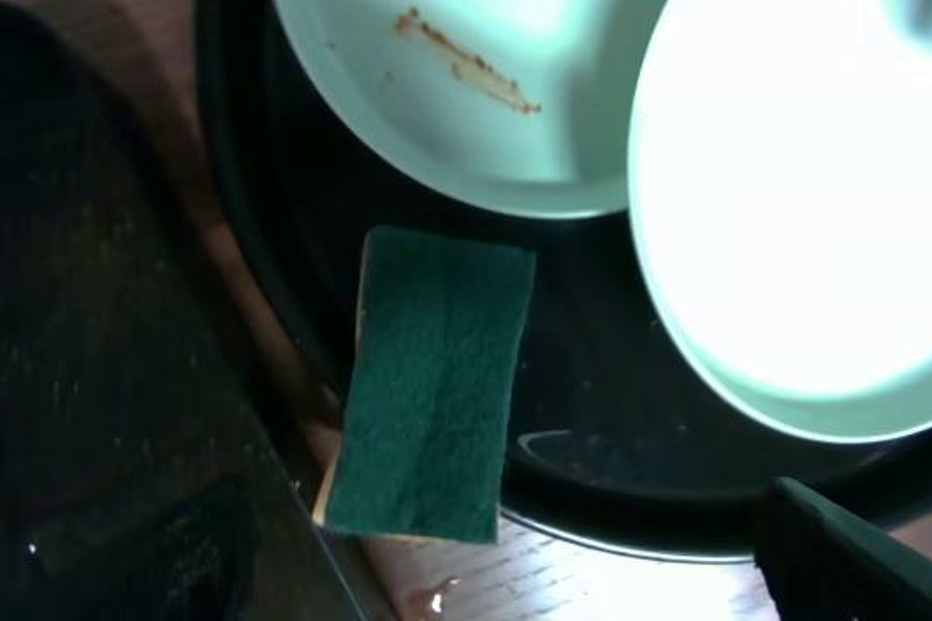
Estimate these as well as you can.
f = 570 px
Is the gripper pointing at the sponge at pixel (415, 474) tightly enough, meaning within 2 centimeters?
no
What's the range from the camera to the sponge in cm? Roughly is fine. Tell me briefly.
It's 16 centimeters away.
